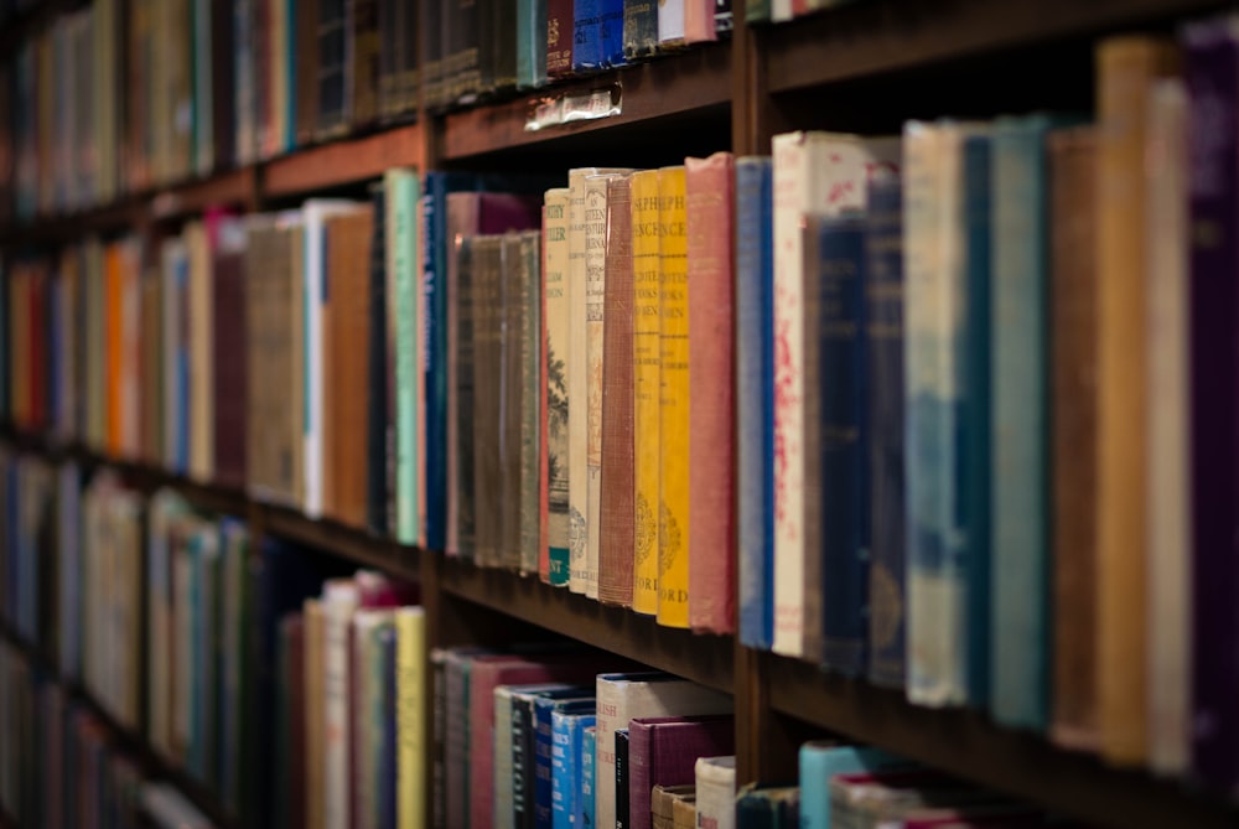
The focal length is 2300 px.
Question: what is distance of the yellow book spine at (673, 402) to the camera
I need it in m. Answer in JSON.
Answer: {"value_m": 0.983}

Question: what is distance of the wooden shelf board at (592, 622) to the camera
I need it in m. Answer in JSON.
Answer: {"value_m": 1.100}

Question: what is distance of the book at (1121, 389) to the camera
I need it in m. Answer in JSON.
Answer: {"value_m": 0.748}

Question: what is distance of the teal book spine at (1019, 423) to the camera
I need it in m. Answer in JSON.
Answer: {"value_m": 0.789}

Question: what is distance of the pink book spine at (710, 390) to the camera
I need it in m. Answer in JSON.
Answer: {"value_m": 0.959}

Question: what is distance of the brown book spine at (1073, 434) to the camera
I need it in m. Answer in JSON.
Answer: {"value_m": 0.768}

